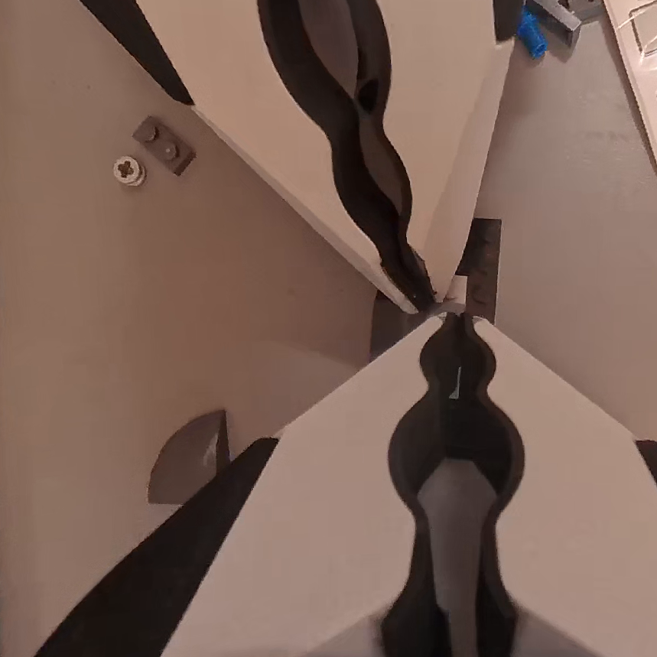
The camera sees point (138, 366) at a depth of 19.1 centimeters.
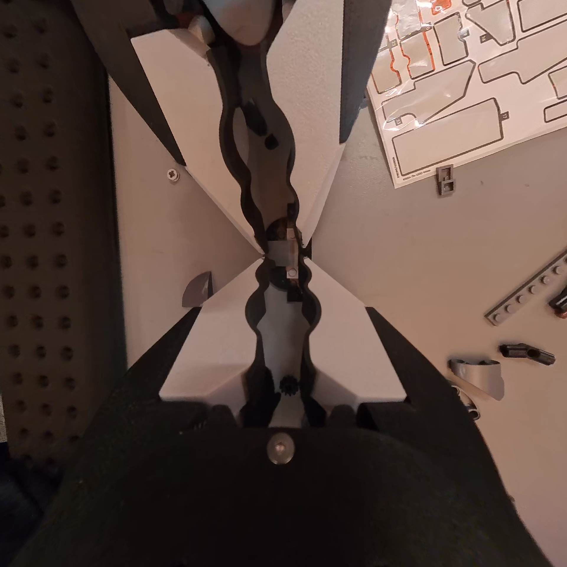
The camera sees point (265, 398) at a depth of 16.9 centimeters.
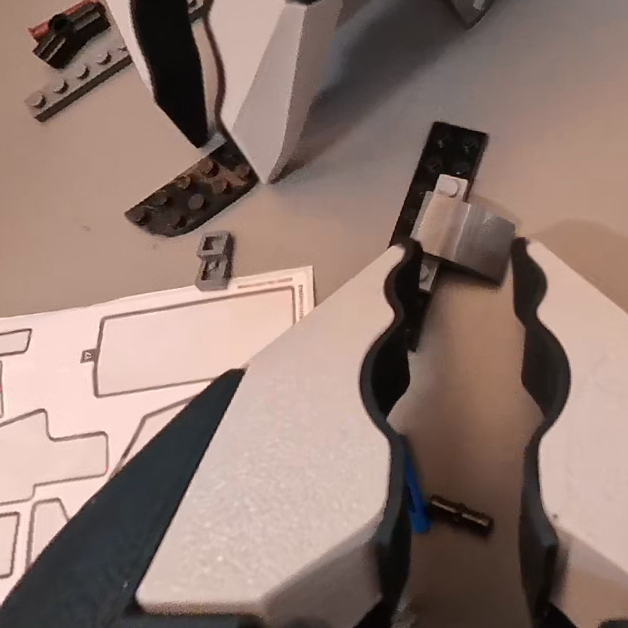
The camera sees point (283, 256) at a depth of 17.9 centimeters.
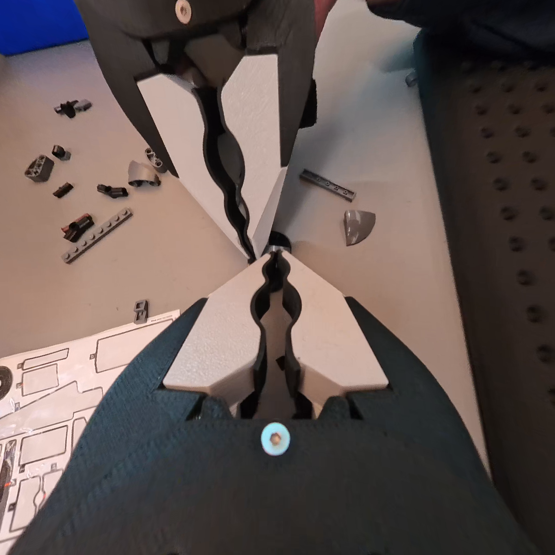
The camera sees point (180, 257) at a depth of 18.3 centimeters.
